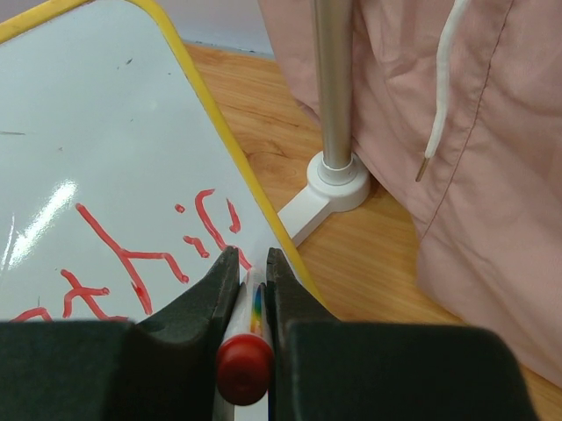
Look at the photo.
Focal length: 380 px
The board at x=33, y=131 is how far from the camera?
A: 3.1 inches B: 6.0 inches
Answer:
B: 6.0 inches
camera to the point at x=58, y=107 distance pls
A: 3.7 inches B: 6.0 inches
Answer:
B: 6.0 inches
Hey, which is nearer the camera, the point at x=385, y=254 or the point at x=536, y=24?
A: the point at x=385, y=254 B: the point at x=536, y=24
Answer:
B: the point at x=536, y=24
